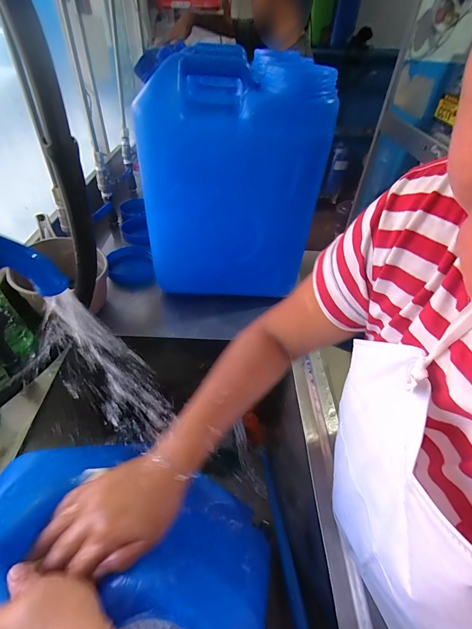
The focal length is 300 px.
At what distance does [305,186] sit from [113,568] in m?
0.569

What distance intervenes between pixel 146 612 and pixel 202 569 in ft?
0.202

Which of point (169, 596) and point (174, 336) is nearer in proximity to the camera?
point (169, 596)

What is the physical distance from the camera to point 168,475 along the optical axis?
315 mm

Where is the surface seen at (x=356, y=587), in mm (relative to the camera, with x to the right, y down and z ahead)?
(139, 313, 349)

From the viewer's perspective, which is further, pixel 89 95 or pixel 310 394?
pixel 89 95

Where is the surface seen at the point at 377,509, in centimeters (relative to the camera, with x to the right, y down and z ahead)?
(12.2, 16.8, 26.2)

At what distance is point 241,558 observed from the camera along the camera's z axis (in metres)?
0.356

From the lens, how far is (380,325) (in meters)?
0.288

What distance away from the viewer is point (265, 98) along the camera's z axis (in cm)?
46.6

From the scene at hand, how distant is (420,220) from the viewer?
227 mm

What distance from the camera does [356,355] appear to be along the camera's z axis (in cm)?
31.1

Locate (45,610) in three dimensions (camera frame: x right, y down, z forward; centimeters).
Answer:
(-13.8, 21.5, 22.0)

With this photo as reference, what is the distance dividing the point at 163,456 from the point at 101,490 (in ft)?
0.212

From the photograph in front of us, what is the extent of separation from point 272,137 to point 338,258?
28.7cm

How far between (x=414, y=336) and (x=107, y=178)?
0.872 metres

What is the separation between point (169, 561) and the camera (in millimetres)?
290

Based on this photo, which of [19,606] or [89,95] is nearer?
[19,606]

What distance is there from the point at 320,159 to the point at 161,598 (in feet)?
1.970

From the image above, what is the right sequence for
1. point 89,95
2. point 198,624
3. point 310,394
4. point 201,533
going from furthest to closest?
point 89,95
point 310,394
point 201,533
point 198,624

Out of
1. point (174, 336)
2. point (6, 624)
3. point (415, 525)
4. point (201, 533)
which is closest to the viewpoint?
point (415, 525)

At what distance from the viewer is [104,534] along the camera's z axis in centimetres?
27.4

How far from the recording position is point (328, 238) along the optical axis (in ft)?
8.681
